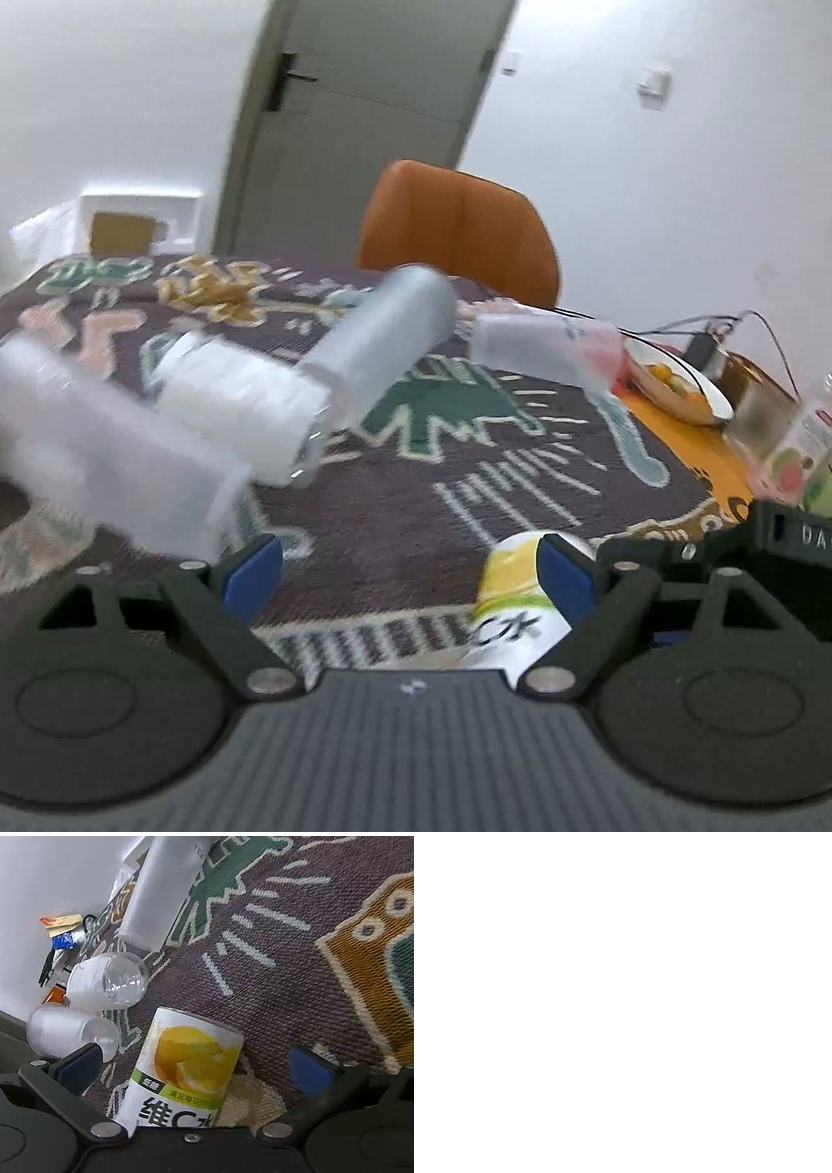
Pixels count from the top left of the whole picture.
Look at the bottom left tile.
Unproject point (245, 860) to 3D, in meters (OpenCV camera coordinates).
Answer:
(0.044, -0.156, 0.290)

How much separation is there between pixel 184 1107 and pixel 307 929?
14.9 cm

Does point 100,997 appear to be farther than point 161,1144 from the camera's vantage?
Yes

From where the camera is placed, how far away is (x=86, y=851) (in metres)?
1.560

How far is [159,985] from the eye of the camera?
1.035ft

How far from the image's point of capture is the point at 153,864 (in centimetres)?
32.0

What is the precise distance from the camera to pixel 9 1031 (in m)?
2.432

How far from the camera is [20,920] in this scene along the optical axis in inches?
71.94

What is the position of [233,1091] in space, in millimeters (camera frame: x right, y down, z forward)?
(18, 60, 194)

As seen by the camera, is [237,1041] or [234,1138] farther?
[237,1041]

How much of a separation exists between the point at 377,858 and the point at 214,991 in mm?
173

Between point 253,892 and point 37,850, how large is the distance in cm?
187.6

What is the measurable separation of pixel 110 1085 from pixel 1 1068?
10.804 feet

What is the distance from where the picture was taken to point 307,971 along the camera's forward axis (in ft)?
0.614

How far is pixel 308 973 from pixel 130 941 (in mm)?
216

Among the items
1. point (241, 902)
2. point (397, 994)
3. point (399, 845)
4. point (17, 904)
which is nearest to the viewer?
point (397, 994)

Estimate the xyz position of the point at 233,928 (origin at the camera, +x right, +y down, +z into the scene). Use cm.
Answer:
(2.5, -7.0, 26.2)

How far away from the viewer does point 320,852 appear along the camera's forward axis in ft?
0.697

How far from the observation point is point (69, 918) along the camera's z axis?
5.943ft

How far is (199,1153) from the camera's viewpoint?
54 mm

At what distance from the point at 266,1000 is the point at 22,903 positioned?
85.93 inches

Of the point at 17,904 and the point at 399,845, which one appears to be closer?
the point at 399,845

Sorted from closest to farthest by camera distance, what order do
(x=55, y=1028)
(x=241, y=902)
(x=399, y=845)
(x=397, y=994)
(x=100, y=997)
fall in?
(x=397, y=994), (x=399, y=845), (x=241, y=902), (x=100, y=997), (x=55, y=1028)
